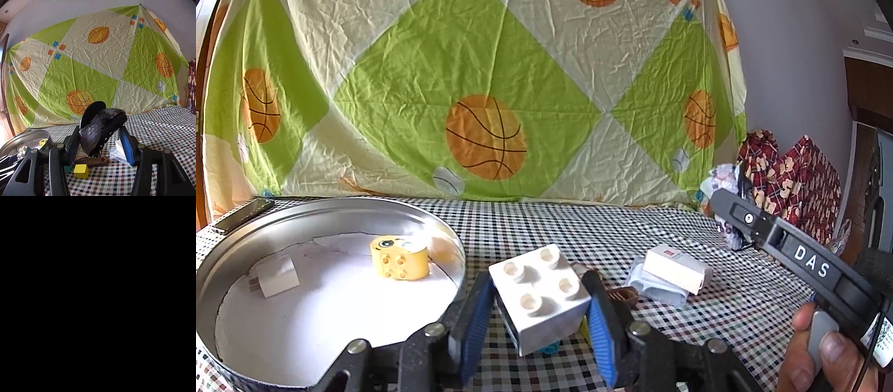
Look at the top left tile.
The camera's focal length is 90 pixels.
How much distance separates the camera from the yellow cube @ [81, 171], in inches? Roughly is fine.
6 inches.
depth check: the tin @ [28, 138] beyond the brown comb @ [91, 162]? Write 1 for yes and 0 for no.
1
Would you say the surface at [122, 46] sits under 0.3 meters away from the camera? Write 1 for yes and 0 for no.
0
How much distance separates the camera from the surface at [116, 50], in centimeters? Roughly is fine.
46 centimeters.
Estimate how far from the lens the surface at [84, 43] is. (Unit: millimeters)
473 millimeters.
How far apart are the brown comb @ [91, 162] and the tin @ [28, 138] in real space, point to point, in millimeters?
372 millimeters.
